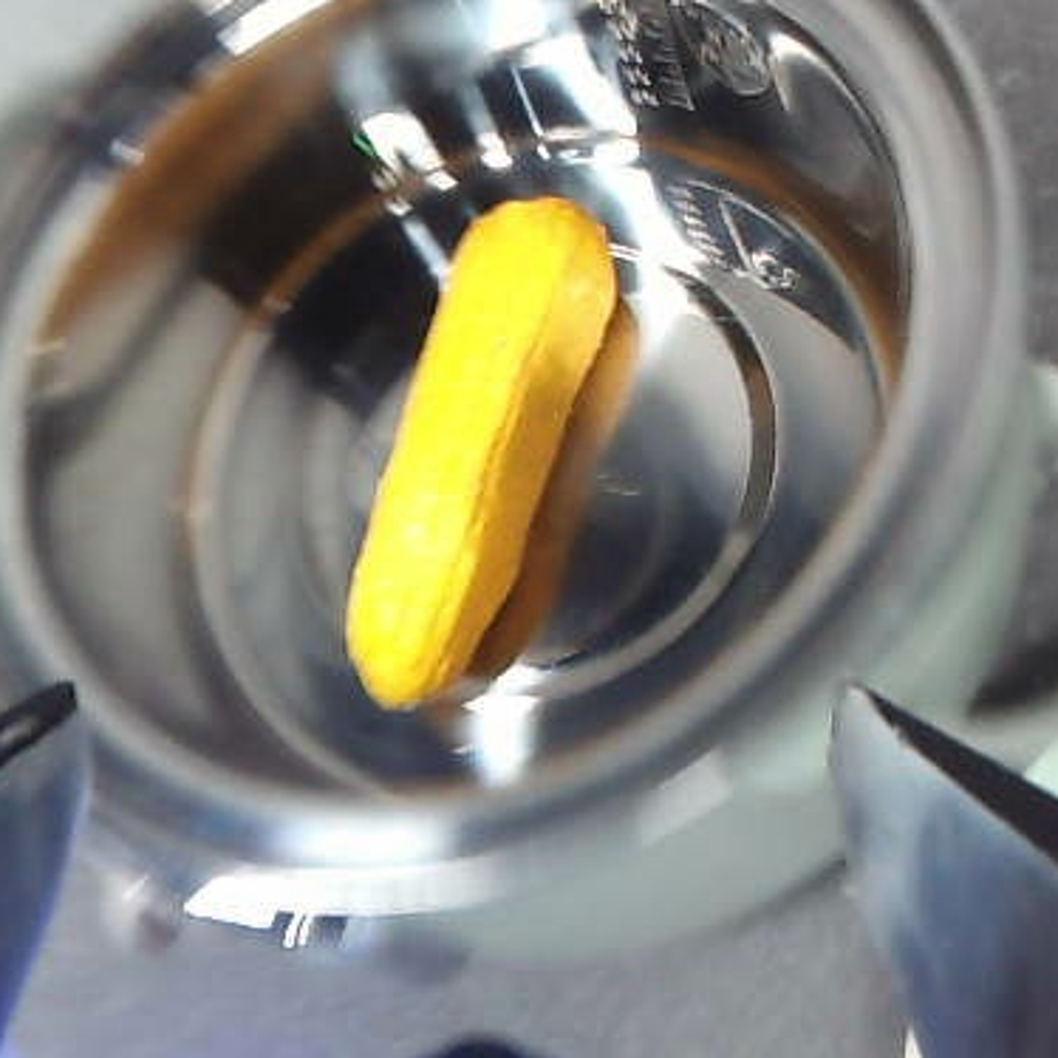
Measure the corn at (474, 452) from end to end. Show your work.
Physical size ≈ 12.8 cm
Edge pixels: (385, 705), (563, 201)
Size in pixels = √((563 - 385)² + (705 - 201)²) = 535 px
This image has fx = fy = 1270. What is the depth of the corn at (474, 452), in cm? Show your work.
Distance = focal length · physical size / size in pixels = 1270 · 12.8 / 535 = 30.4 cm
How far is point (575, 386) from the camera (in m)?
0.315
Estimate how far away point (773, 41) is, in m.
0.263
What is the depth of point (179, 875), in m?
0.228
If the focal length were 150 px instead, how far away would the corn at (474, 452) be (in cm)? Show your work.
Distance = focal length · physical size / size in pixels = 150 · 12.8 / 535 = 3.6 cm
